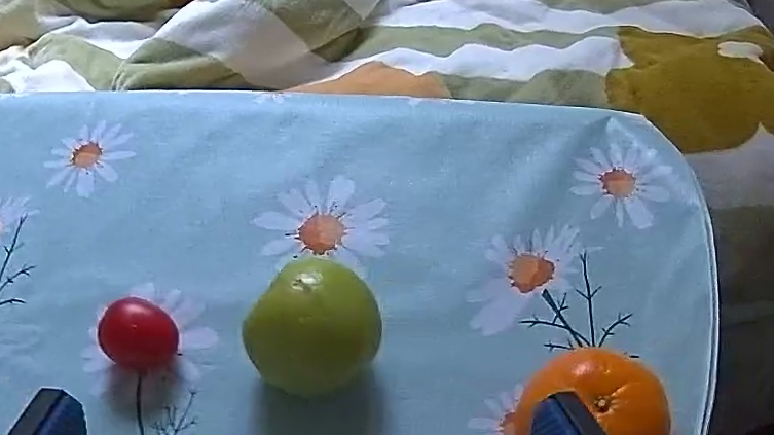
### Which way, left or right in the camera view, would the small red tomato near (x=138, y=335) need to slide to close the horizontal gap with the green fruit near (x=315, y=326)?
Right

### If a tool must reach the green fruit near (x=315, y=326) from the side not facing the small red tomato near (x=138, y=335), is that left or right, from the camera's view?
Right

